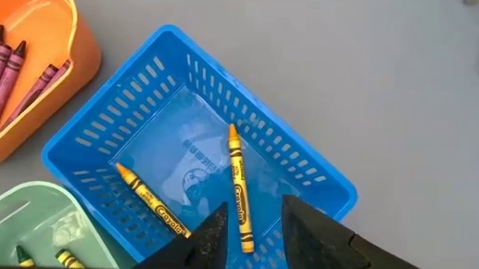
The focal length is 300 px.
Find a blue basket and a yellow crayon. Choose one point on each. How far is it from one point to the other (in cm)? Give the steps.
Blue basket: at (149, 124), depth ≈ 22.8 cm
Yellow crayon: at (238, 173), depth ≈ 21.5 cm
Difference in the image plane ≈ 7.6 cm
Depth difference = 22.8 - 21.5 = 1.3 cm
Total distance = sqrt(difference in the image plane^2 + depth difference^2) = sqrt(7.6^2 + 1.3^2) = 7.7 cm
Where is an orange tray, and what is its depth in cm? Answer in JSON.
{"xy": [34, 10], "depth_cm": 23.7}
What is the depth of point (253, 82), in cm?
23.0
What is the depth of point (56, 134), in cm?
17.4
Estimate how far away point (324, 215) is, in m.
0.087
